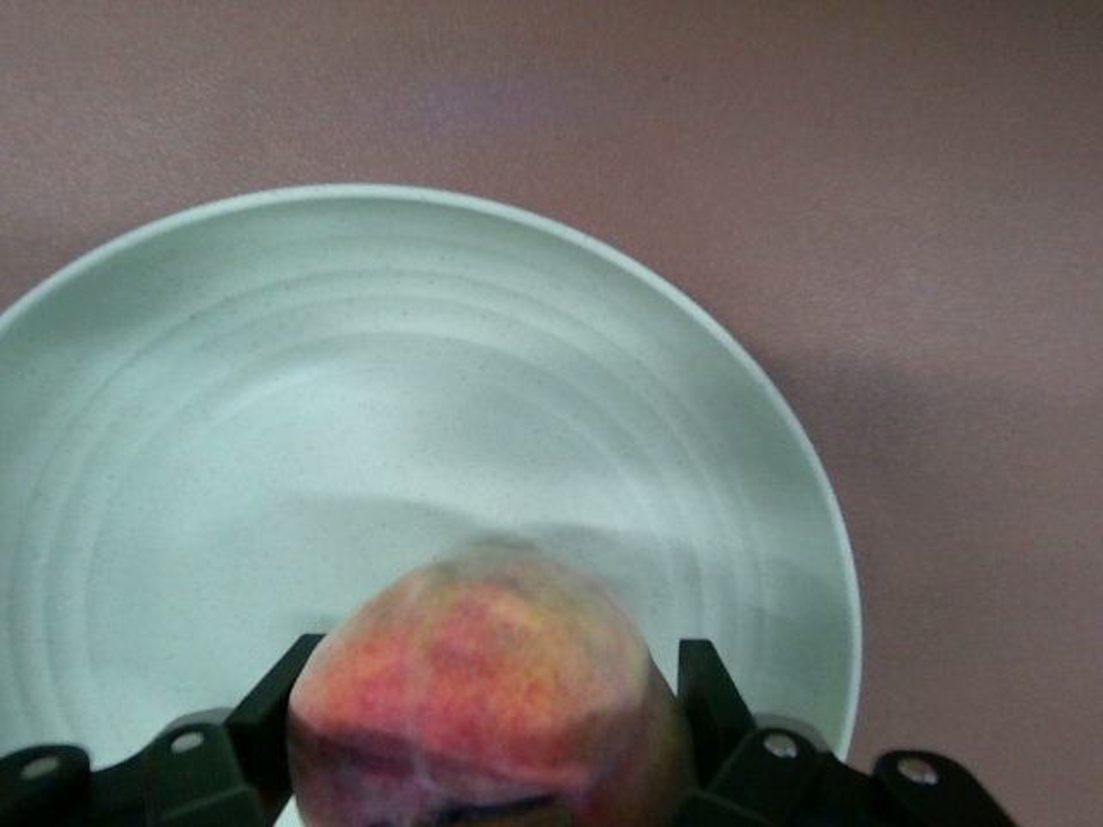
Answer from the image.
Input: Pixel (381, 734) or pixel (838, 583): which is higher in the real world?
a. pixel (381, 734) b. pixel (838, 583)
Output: a
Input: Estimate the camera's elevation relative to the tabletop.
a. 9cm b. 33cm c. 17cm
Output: c
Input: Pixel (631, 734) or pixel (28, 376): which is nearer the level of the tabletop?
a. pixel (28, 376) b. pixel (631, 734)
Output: a
